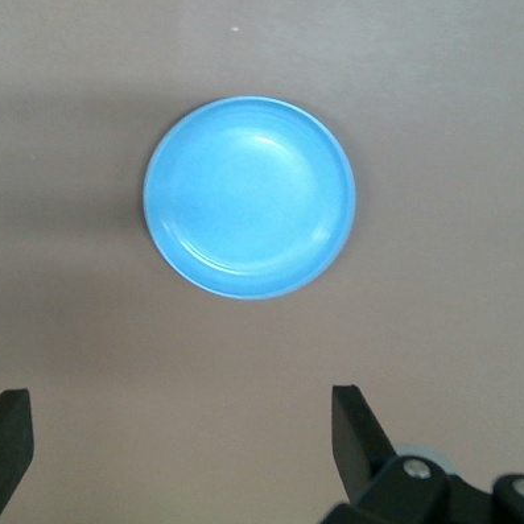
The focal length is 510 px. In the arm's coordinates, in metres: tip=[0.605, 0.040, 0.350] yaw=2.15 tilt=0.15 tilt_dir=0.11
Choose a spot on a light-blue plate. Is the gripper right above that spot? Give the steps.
Light-blue plate: at (248, 194)
Going straight down, the gripper lands at: (225, 183)
Gap right in the picture ≈ 0.022 m
Gap up in the picture ≈ -0.011 m
Picture right, in the arm's axes = (cos(yaw), sin(yaw)) = (cos(2.15), sin(2.15)) = (-0.547, 0.837)
Picture up, in the arm's axes = (-sin(yaw), cos(yaw)) = (-0.837, -0.547)
Move = gap right · picture right + gap up · picture up = 0.022 · (-0.547, 0.837) + (-0.011) · (-0.837, -0.547) = (-0.003, 0.024) m
New position = tip + move = (0.605, 0.040) + (-0.003, 0.024) = (0.602, 0.064) m
Length of the move = √((-0.003)² + 0.024²) = 0.024 m
Lined up (within 0.02 m)? 0.024 ≥ 0.02, so no
